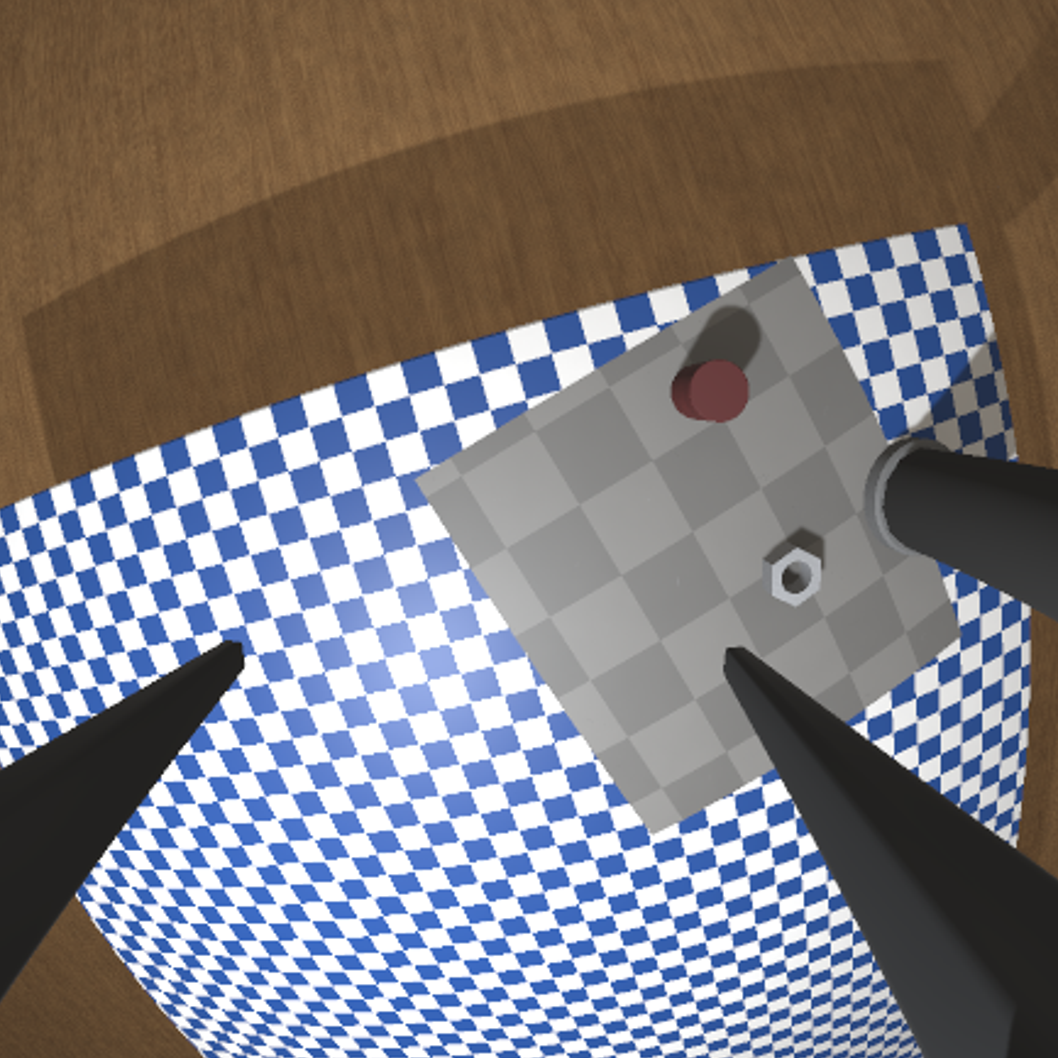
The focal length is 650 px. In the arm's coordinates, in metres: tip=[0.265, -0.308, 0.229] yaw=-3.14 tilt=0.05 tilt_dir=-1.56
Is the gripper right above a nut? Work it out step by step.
Nut: at (805, 575)
Where the gripper would land: (512, 479)
Error right in the picture ~ 0.214 m
Error up in the picture ~ -0.070 m
Picture right, in the arm's axes = (cos(yaw), sin(yaw)) = (cos(-3.14), sin(-3.14)) = (-1.000, -0.002)
Picture up, in the arm's axes = (-sin(yaw), cos(yaw)) = (0.002, -1.000)
Move = error right * picture right + error up * picture up = 0.214 * (-1.000, -0.002) + (-0.070) * (0.002, -1.000) = (-0.214, 0.070) m
Goal = tip + move = (0.265, -0.308) + (-0.214, 0.070) = (0.051, -0.238) m
Distance to move = sqrt((-0.214)**2 + 0.070**2) = 0.225 m
Lined up (within 0.02 m)? 0.225 >= 0.02, so no
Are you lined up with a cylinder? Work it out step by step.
Cylinder: at (709, 392)
Where the gripper would land: (512, 479)
Error right in the picture ~ 0.121 m
Error up in the picture ~ 0.060 m
Picture right, in the arm's axes = (cos(yaw), sin(yaw)) = (cos(-3.14), sin(-3.14)) = (-1.000, -0.002)
Picture up, in the arm's axes = (-sin(yaw), cos(yaw)) = (0.002, -1.000)
Move = error right * picture right + error up * picture up = 0.121 * (-1.000, -0.002) + 0.060 * (0.002, -1.000) = (-0.121, -0.060) m
Goal = tip + move = (0.265, -0.308) + (-0.121, -0.060) = (0.144, -0.368) m
Distance to move = sqrt((-0.121)**2 + (-0.060)**2) = 0.135 m
Lined up (within 0.02 m)? 0.135 >= 0.02, so no
